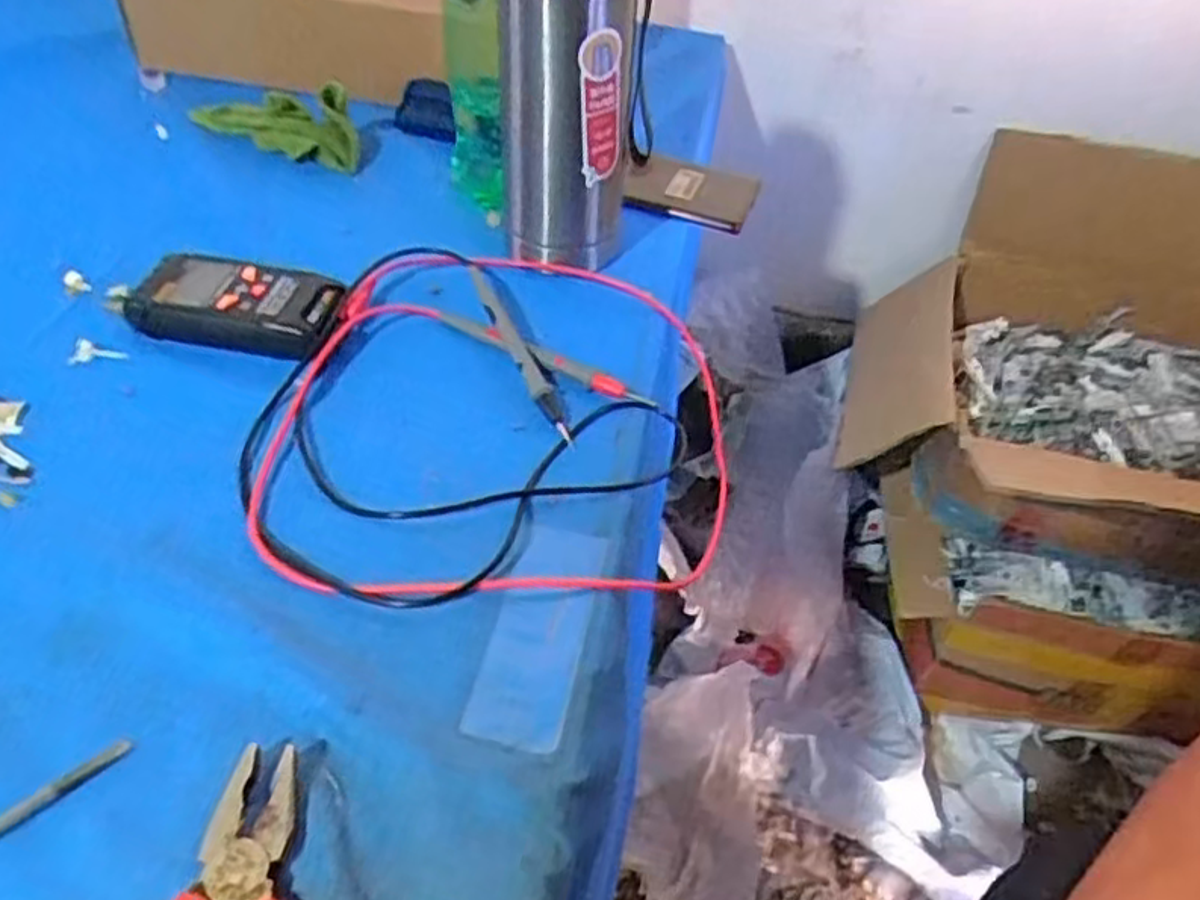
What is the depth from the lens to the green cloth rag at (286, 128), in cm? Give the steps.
Opposite edges: (190, 111), (361, 151)
Real size across the line of sight ~ 13.1 cm
Size in the image = sqrt((361 - 190)**2 + (151 - 111)**2) = 176 px
Focal length ~ 920 px
Depth = focal length * real size / size in the image = 920 * 13.1 / 176 = 68.5 cm
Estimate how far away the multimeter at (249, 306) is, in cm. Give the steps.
Opposite edges: (125, 296), (332, 329)
Real size across the line of sight ~ 12.4 cm
Size in the image = sqrt((332 - 125)**2 + (329 - 296)**2) = 210 px
Depth = focal length * real size / size in the image = 920 * 12.4 / 210 = 54.3 cm
